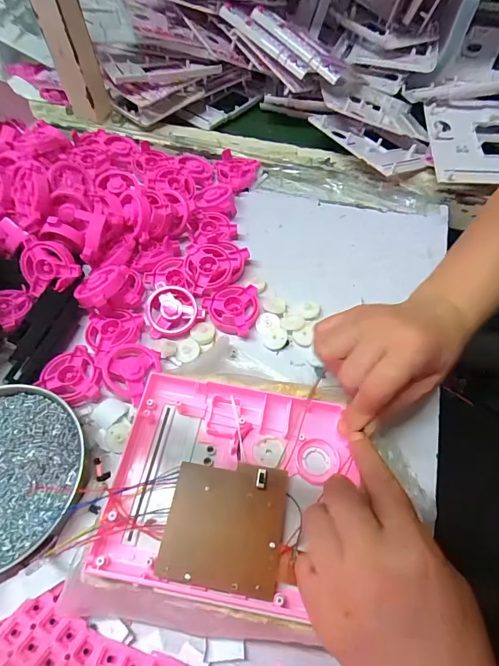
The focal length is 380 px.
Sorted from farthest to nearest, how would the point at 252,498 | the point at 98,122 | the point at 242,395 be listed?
the point at 98,122
the point at 242,395
the point at 252,498

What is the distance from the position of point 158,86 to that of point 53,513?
0.506m

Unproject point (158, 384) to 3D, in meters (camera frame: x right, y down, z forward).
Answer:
(-0.069, 0.039, 0.292)

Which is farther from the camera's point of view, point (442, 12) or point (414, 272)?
point (442, 12)

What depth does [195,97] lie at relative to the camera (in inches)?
21.53

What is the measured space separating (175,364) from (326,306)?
0.159m

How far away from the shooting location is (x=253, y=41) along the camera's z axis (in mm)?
481

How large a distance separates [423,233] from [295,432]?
28.5 cm

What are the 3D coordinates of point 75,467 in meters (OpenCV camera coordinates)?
(-0.133, 0.103, 0.294)

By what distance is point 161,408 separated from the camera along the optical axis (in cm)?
28.7

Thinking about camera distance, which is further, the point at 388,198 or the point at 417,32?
the point at 417,32

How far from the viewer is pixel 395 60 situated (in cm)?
54.7

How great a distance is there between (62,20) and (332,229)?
0.375 meters

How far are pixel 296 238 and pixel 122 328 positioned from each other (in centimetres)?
21.7

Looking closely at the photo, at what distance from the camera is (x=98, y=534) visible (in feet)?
0.762

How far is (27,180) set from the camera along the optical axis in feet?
1.259

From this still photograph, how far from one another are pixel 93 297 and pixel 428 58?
0.566 metres

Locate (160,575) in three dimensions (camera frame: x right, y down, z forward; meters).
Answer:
(-0.054, 0.147, 0.231)

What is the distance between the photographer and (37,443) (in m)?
0.296

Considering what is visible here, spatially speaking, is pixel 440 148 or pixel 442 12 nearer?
pixel 440 148

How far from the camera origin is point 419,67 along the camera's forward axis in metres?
0.544

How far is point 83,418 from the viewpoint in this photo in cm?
32.5

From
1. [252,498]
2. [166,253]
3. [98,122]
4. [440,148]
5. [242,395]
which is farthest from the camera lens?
[98,122]
